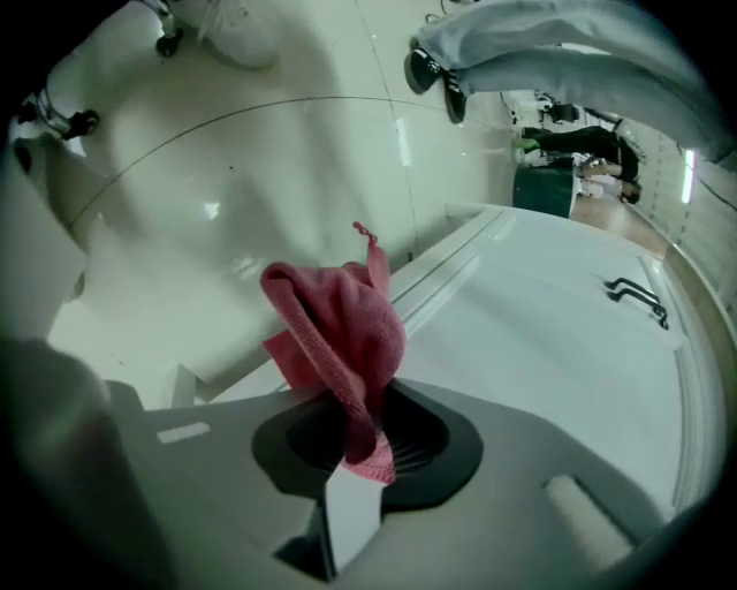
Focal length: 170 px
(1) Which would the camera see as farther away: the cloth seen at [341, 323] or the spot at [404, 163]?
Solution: The spot at [404, 163], by depth.
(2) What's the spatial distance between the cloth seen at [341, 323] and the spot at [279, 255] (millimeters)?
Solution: Just about 254 millimeters.
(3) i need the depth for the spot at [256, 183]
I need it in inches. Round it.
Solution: Estimated at 9 inches.
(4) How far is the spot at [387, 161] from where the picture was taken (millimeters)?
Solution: Around 335 millimeters.
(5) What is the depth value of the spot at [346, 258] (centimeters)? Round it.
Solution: About 37 centimeters.
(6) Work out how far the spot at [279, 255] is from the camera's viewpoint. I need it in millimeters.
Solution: 286 millimeters.
